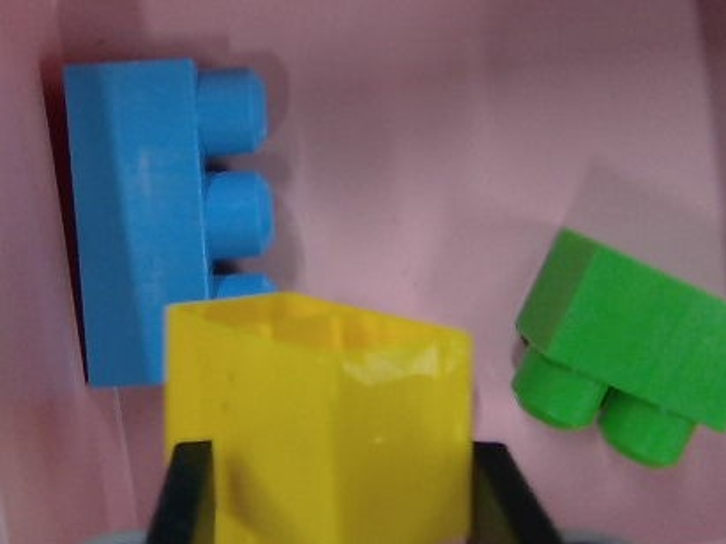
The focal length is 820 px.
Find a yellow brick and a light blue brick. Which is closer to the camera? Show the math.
Yellow brick: at (318, 438), depth ≈ 13.1 cm
Light blue brick: at (143, 219), depth ≈ 23.9 cm
Depths: 13.1 < 23.9
Closer to the camera: yellow brick
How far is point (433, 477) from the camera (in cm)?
13.8
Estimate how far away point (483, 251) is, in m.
0.277
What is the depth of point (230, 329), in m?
0.151
